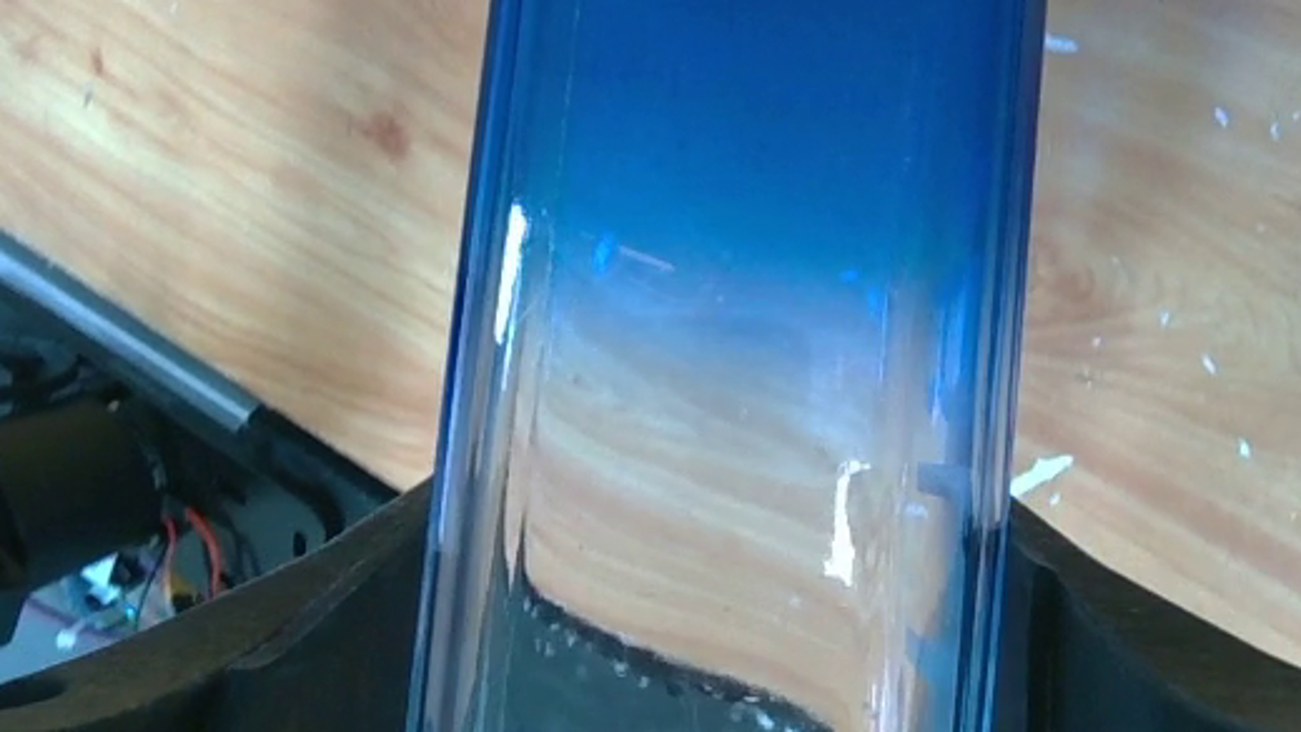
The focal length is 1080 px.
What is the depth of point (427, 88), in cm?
31.5
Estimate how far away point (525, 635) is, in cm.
11.3
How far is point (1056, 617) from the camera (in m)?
0.093
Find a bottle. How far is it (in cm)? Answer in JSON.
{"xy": [758, 261], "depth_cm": 11.3}
